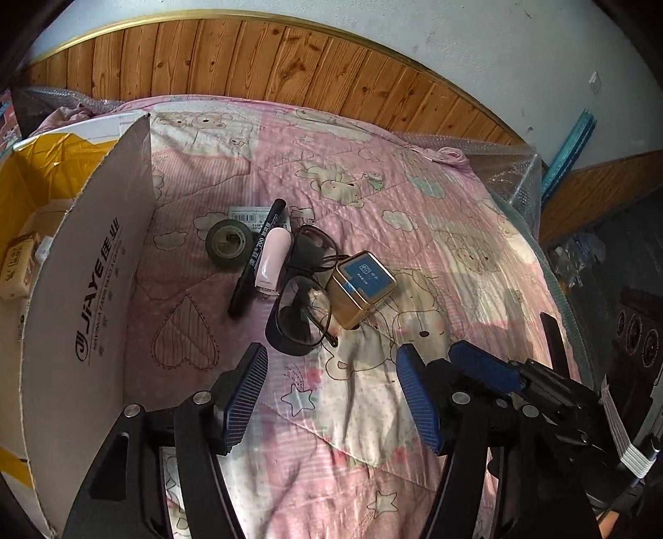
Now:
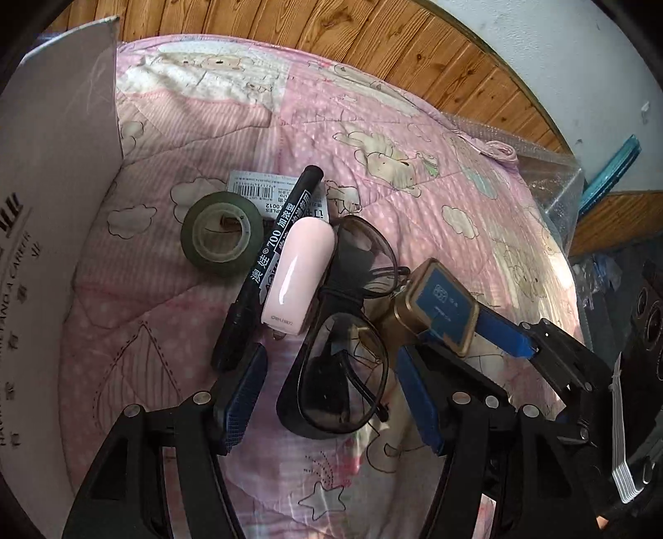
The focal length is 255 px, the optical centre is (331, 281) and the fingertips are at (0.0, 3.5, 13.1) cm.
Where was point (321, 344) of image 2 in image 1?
[290, 298]
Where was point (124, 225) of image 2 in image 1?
[167, 243]
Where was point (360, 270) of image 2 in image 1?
[311, 254]
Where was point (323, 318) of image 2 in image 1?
[287, 280]
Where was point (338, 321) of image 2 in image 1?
[301, 285]
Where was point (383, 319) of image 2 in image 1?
[328, 284]
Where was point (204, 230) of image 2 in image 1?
[218, 242]
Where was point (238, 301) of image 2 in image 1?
[242, 276]
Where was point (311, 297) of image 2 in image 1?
[280, 269]
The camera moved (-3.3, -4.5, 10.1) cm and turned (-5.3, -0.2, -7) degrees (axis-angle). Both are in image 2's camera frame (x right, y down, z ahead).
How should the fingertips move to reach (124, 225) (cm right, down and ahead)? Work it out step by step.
Match in image 1: (167, 243)
Lens distortion: too large to triangulate
Depth ≈ 11.9 cm
Right of the camera ≈ -13.0 cm
Down from the camera ≈ -3.5 cm
From the fingertips = (right, down, depth) − fingertips = (-13.0, -3.5, 11.9) − (0.0, 3.5, 13.1) = (-13.0, -7.0, -1.2) cm
If I closed now, would that point be between the fingertips? no
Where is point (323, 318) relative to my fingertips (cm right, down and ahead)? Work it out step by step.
Match in image 1: (287, 280)
Lens distortion: small
Without the rotation = (287, 280) rotated by (5.3, 0.2, 7) degrees = (290, 251)
Shift in y = 251 − 318 = -67 px
Pixels from centre = 251 − 281 = -30 px
Depth = (focal length × move down − pixels from centre × move ahead) / shift = (255 × (-4.5) − (-30) × 10.1) / (-67) = (-1147.5 − (-303)) / (-67) = -844.5 / (-67) = 12.6 cm
Right of the camera = (x − centre x) × depth / focal length = (323 − 331) × 12.6 / 255 = -0.4 cm
Down from the camera = (y − centre y) × depth / focal length = (318 − 281) × 12.6 / 255 = 1.8 cm
From the fingertips = (right, down, depth) − fingertips = (-0.4, 1.8, 12.6) − (0.0, 3.5, 13.1) = (-0.4, -1.7, -0.5) cm
If I closed now, would that point be between the fingertips? maybe
